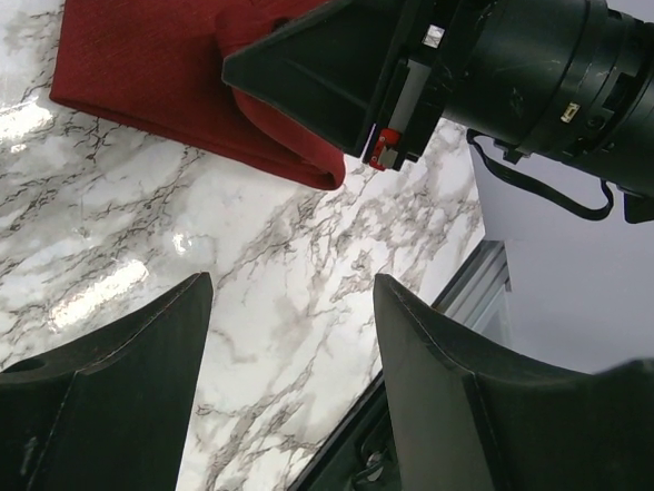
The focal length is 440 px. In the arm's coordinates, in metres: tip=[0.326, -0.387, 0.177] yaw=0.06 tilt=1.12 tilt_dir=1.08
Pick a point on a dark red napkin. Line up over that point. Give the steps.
Dark red napkin: at (152, 23)
Going straight down, the gripper lands at: (108, 261)
Gap right in the picture ~ 0.021 m
Gap up in the picture ~ 0.143 m
Picture right, in the arm's axes = (cos(yaw), sin(yaw)) = (cos(0.06), sin(0.06)) = (0.998, 0.060)
Picture up, in the arm's axes = (-sin(yaw), cos(yaw)) = (-0.060, 0.998)
Move = gap right * picture right + gap up * picture up = 0.021 * (0.998, 0.060) + 0.143 * (-0.060, 0.998) = (0.012, 0.144) m
Target = tip + move = (0.326, -0.387) + (0.012, 0.144) = (0.338, -0.243) m
Distance to move = sqrt(0.012**2 + 0.144**2) = 0.144 m
Lined up to begin with (within 0.02 m)? 0.144 >= 0.02, so no
